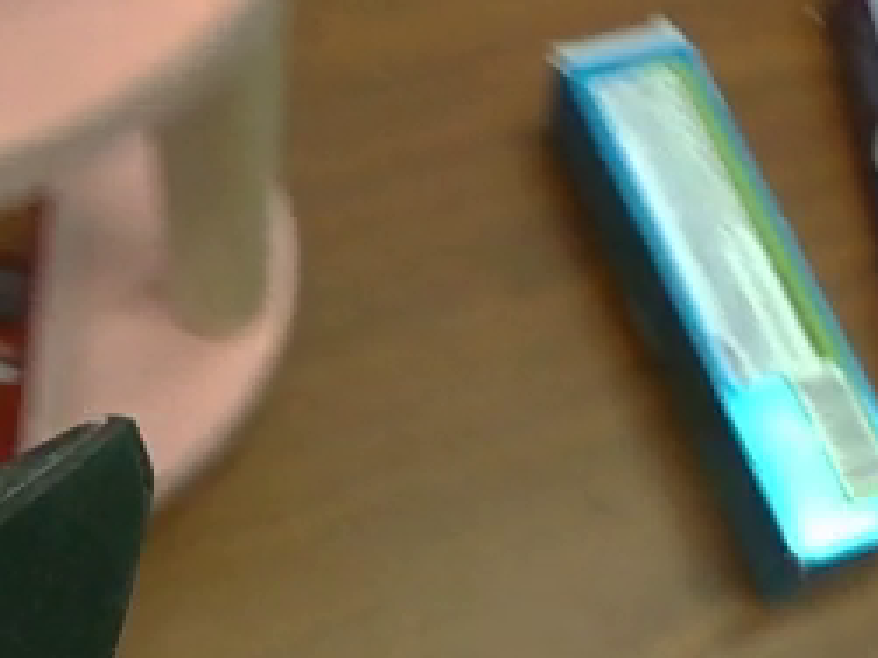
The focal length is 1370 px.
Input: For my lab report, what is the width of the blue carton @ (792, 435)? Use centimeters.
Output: About 5.6 centimeters
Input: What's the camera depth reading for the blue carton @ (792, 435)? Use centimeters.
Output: About 40.4 centimeters
